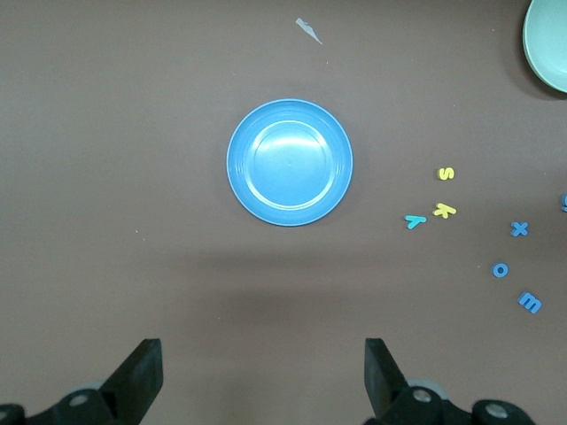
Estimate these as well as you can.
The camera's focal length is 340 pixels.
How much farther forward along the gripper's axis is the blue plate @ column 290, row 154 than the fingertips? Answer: Close to 15.8 inches.
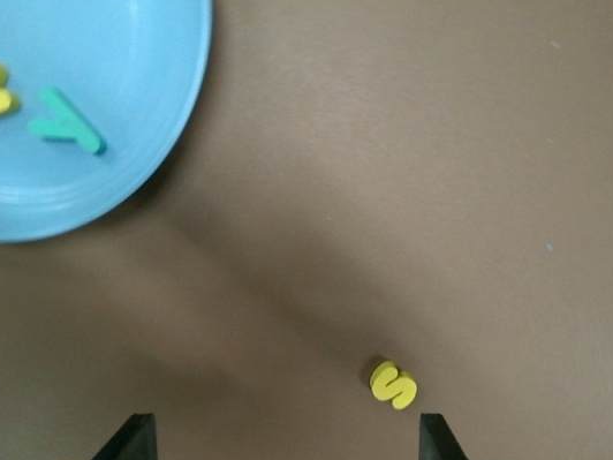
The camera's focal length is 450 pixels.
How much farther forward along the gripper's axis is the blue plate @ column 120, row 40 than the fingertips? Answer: Close to 2.0 inches.
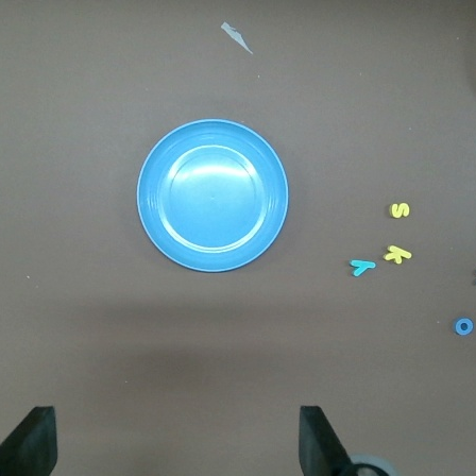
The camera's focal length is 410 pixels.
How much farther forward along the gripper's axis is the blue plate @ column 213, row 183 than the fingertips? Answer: Close to 15.8 inches.
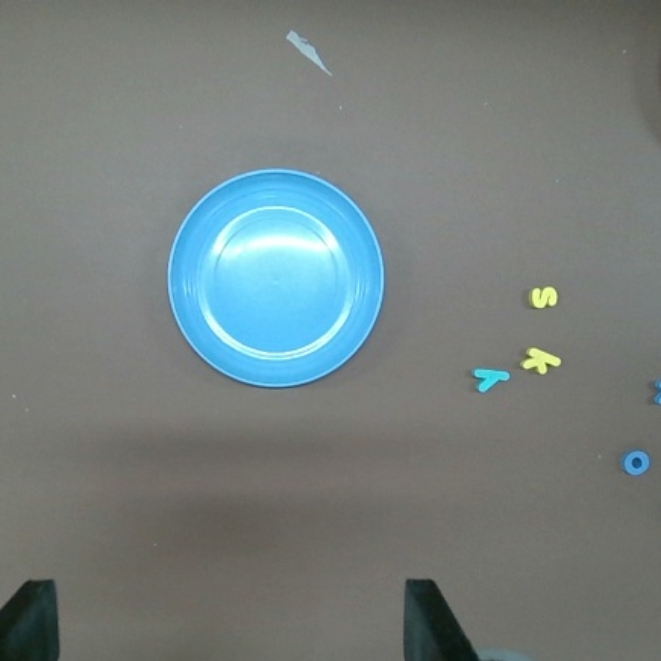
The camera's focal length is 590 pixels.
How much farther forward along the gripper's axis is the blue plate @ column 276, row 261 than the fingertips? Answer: Close to 15.8 inches.
